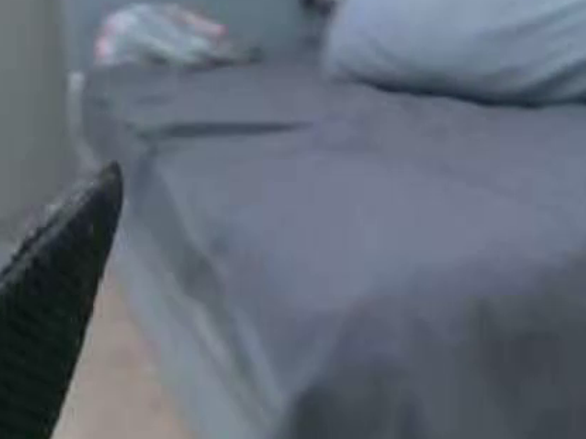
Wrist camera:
- the point at (194, 30) z-depth (cm): 140.2
- estimated depth of the point at (61, 150) (cm): 164.4
- the point at (346, 395) depth estimate (cm): 42.9
- the point at (496, 290) ↔ the point at (61, 150) distance (cm): 135.3
